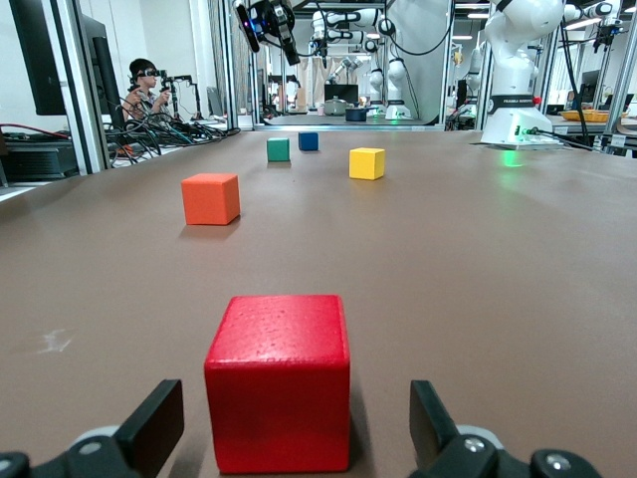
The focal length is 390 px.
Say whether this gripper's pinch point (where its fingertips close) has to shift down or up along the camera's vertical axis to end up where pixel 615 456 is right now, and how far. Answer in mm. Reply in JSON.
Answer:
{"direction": "down", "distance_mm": 19}

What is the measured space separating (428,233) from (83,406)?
32.5 cm

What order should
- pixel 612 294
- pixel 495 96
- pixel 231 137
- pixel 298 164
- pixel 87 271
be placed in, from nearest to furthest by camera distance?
1. pixel 612 294
2. pixel 87 271
3. pixel 298 164
4. pixel 495 96
5. pixel 231 137

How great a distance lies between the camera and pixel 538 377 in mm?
187

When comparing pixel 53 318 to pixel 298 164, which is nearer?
pixel 53 318

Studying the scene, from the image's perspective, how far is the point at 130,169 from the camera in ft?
2.581

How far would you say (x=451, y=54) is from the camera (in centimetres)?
232.6

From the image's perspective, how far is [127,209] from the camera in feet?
1.623

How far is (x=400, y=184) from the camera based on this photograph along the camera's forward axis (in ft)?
2.081

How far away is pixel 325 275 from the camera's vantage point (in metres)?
0.303

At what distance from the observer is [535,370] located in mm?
192

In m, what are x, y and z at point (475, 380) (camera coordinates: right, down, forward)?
(0.075, 0.067, 0.186)

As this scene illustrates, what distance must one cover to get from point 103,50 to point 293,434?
4.796 ft

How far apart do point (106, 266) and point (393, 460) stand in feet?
0.911

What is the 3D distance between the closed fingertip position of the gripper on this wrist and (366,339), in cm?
6.8

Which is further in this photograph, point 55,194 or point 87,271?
point 55,194

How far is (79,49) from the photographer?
24.52 inches

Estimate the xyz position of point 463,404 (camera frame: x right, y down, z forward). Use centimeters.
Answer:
(6.3, 7.2, 17.1)

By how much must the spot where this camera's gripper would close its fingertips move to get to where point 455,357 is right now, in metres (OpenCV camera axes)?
(0.081, -0.002, 0.040)

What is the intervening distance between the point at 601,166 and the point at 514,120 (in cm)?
36.9

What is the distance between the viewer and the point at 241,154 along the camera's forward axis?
1.017 meters

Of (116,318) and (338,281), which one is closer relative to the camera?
(116,318)

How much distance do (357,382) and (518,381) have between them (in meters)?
0.078

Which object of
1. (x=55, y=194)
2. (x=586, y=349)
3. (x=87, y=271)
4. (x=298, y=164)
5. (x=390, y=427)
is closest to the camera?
(x=390, y=427)

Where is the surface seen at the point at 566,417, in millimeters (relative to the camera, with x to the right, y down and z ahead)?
(105, 75, 163)

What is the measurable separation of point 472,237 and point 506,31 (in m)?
0.990

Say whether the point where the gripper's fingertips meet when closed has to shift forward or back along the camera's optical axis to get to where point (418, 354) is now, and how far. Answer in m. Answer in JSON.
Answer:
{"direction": "forward", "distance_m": 0.043}
